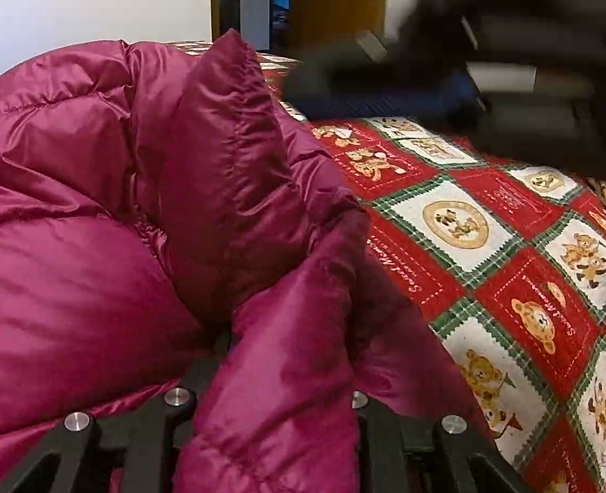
- how much deeper in the frame is the point at (x=40, y=37) than the point at (x=485, y=299)
(Unit: centimetres)
= 102.1
- What is the distance between the camera and the point at (x=452, y=318)? (Unit: centimetres)
= 16.2
- distance from camera to the point at (x=472, y=230)? (Unit: centimetres)
= 22.0
- What distance is the point at (x=204, y=483) from the camera at? (Unit: centimetres)
= 5.3
- camera to the point at (x=387, y=194) distance pls
(Unit: centimetres)
= 24.6
